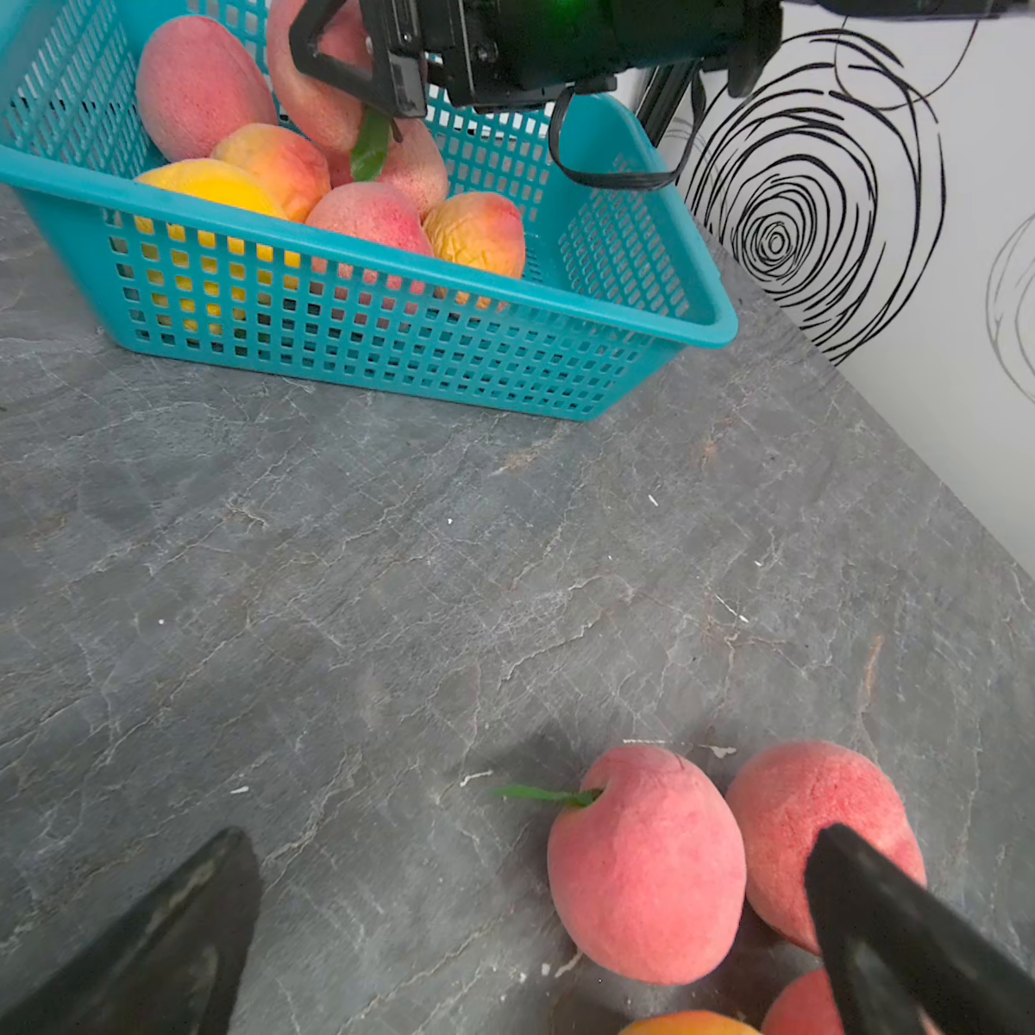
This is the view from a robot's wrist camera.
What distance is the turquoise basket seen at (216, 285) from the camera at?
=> 261 mm
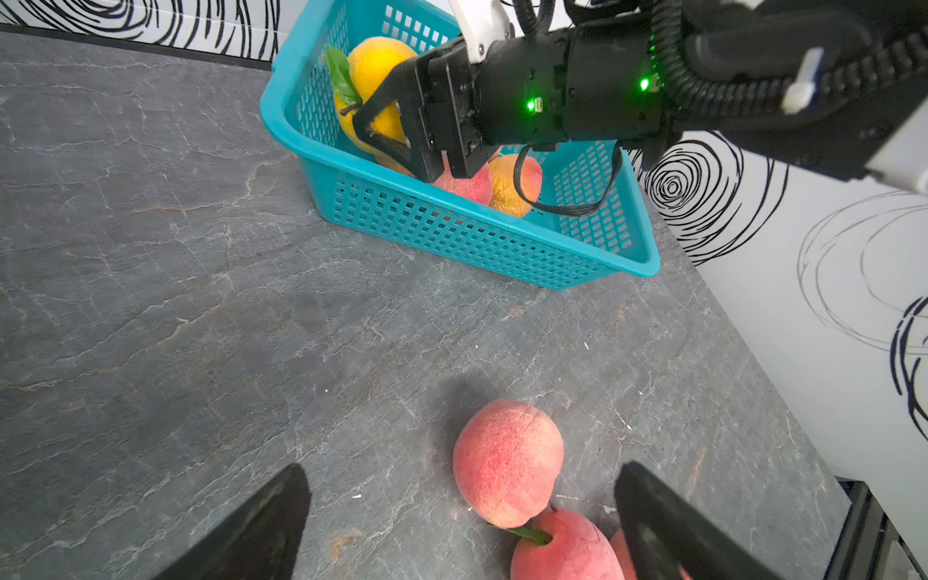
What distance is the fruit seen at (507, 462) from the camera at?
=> 209 mm
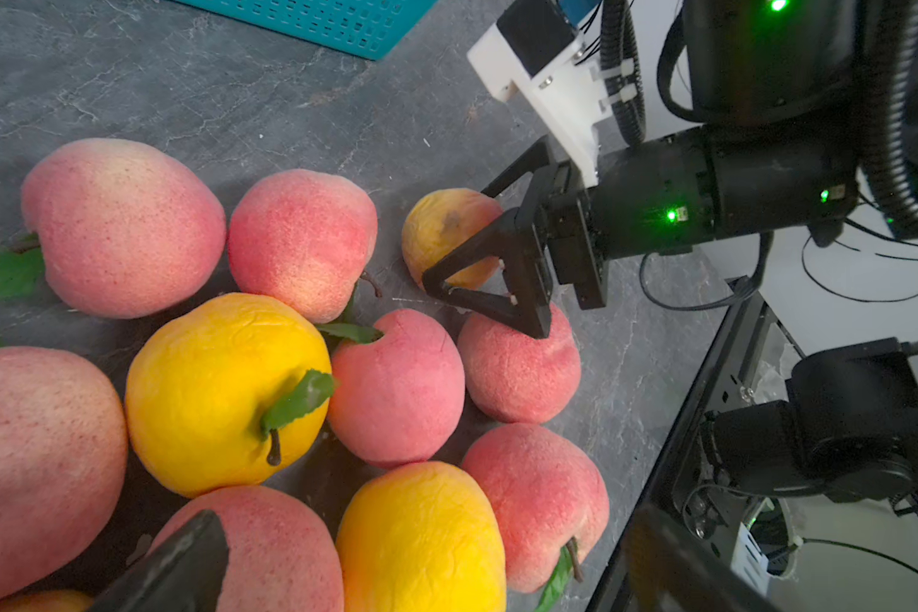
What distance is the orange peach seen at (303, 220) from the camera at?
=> 198 mm
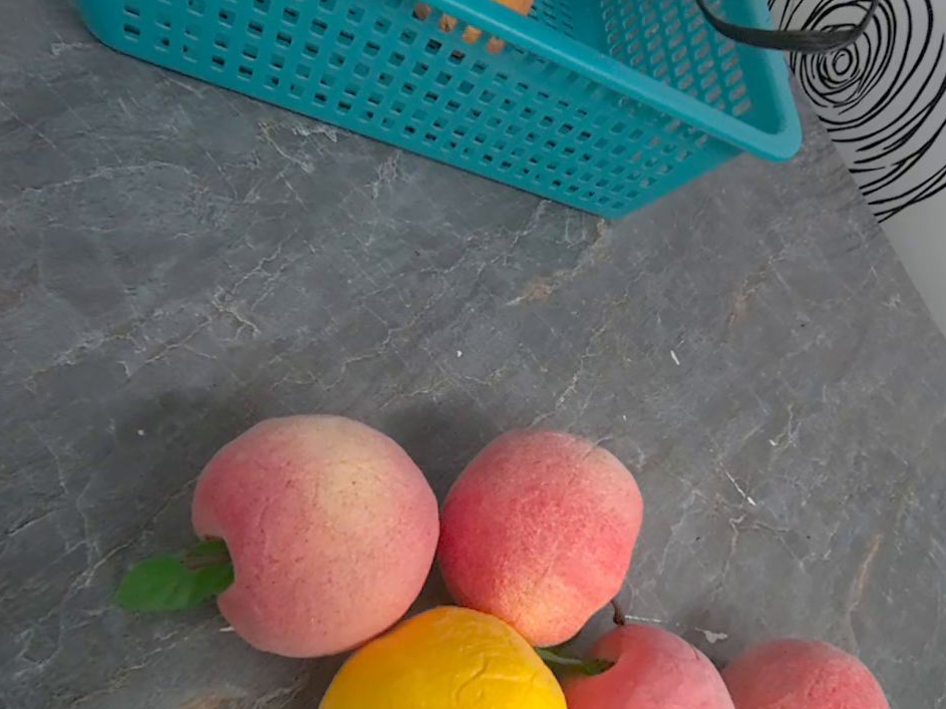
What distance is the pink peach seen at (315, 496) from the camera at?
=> 192 mm
